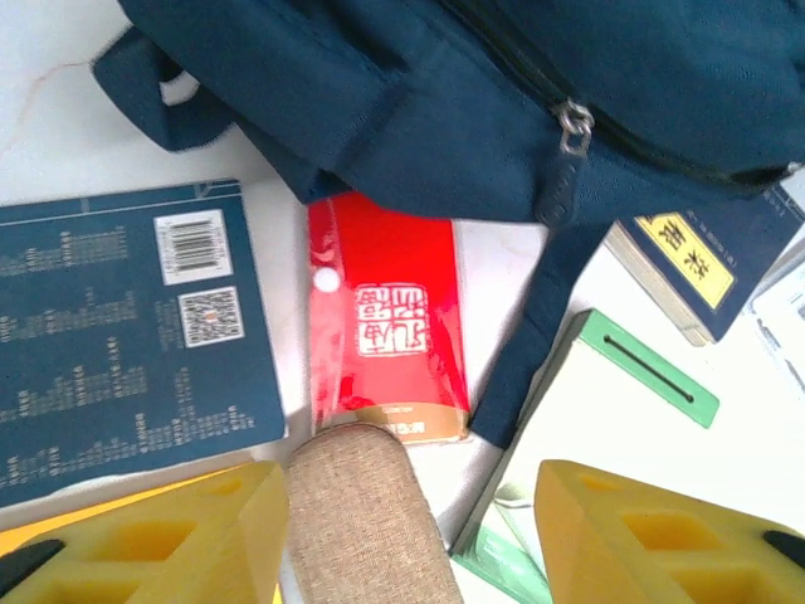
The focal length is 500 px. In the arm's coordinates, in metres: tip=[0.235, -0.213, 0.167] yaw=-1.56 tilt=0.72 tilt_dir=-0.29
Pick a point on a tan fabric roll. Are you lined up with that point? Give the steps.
Tan fabric roll: pixel (366, 505)
Where the gripper would land if lowered vertically: (339, 451)
Offset right in the image: about 0.012 m
Offset up in the image: about -0.021 m
Image right, in the arm's axes = (cos(yaw), sin(yaw)) = (cos(-1.56), sin(-1.56)) = (0.011, -1.000)
Image up, in the arm's axes = (-sin(yaw), cos(yaw)) = (1.000, 0.011)
Move = offset right * image right + offset up * image up = 0.012 * (0.011, -1.000) + (-0.021) * (1.000, 0.011) = (-0.021, -0.012) m
New position = tip + move = (0.235, -0.213) + (-0.021, -0.012) = (0.214, -0.225) m
Length of the move = sqrt((-0.021)^2 + (-0.012)^2) = 0.024 m
Lined up (within 0.02 m)? 0.024 >= 0.02, so no
